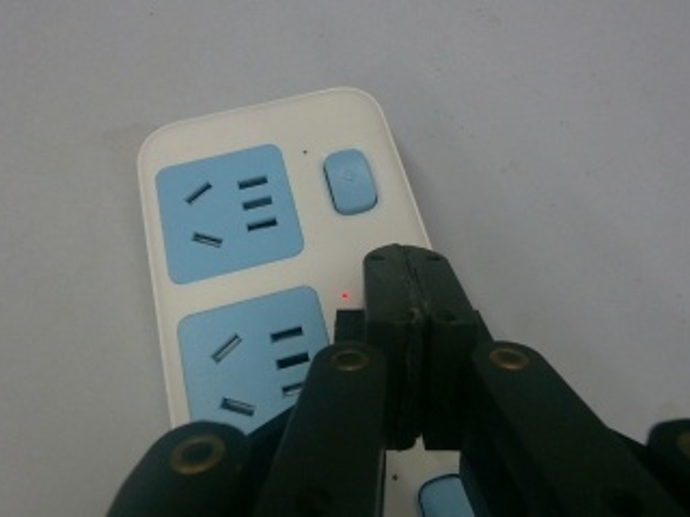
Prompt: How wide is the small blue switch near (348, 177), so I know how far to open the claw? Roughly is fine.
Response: ~1 centimeter

